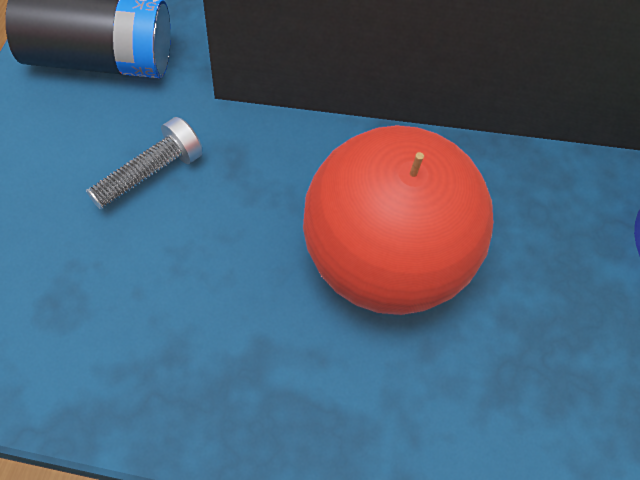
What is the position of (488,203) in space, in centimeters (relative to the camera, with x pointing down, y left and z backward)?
(-1.2, -5.7, -22.0)

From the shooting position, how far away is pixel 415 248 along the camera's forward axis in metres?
0.204

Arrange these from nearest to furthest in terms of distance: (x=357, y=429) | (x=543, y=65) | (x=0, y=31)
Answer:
(x=357, y=429) → (x=543, y=65) → (x=0, y=31)

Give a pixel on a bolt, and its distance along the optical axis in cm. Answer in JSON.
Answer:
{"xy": [149, 162], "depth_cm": 26.1}

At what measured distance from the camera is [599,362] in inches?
9.83

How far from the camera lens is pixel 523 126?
0.290m

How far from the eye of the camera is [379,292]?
214 mm

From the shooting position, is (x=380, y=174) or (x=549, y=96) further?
(x=549, y=96)

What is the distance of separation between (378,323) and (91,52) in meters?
0.163

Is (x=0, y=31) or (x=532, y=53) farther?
(x=0, y=31)

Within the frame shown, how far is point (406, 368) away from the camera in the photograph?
243mm

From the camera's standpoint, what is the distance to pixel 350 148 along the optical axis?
221 mm

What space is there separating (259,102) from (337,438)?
0.150 m

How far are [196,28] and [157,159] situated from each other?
85mm

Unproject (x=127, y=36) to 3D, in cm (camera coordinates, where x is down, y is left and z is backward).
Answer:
(-8.4, 7.9, -27.0)

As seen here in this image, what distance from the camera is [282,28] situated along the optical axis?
0.826 feet

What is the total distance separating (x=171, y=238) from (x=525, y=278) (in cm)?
14.3

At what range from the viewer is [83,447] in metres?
0.223
